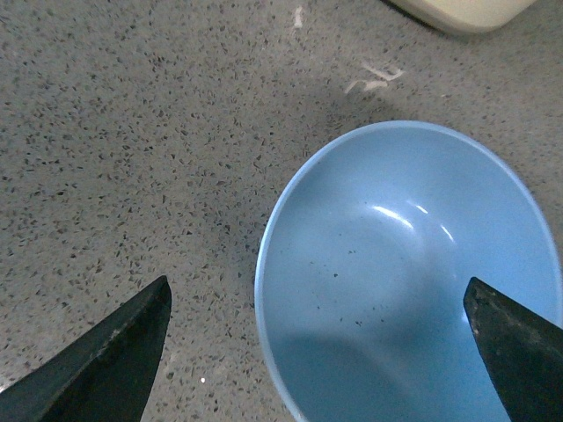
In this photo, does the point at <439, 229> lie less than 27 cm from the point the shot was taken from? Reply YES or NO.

YES.

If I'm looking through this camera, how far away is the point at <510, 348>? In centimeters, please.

Around 8.2 cm.

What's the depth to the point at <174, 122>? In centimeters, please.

Around 17.2 cm.

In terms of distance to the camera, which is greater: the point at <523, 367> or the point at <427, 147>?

The point at <427, 147>.

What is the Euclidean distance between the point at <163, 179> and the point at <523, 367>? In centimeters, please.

Around 15.1 cm.

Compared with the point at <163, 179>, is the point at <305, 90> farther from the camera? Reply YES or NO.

YES.

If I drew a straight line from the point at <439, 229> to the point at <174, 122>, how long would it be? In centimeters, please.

Around 14.8 cm.

